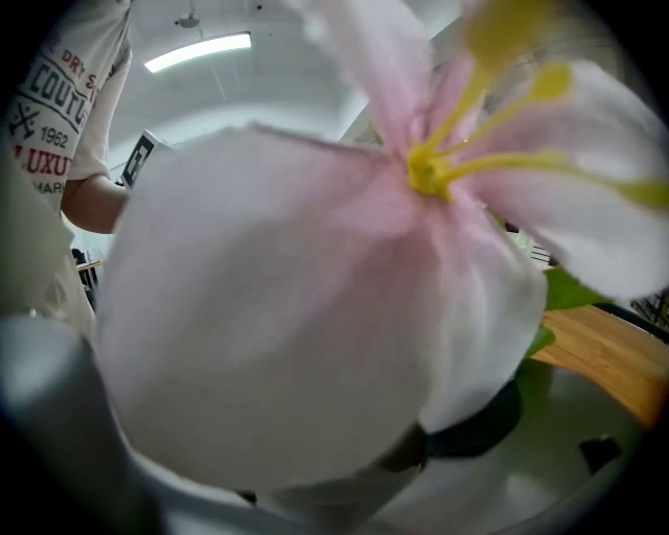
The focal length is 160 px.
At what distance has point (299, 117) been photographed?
1948 millimetres
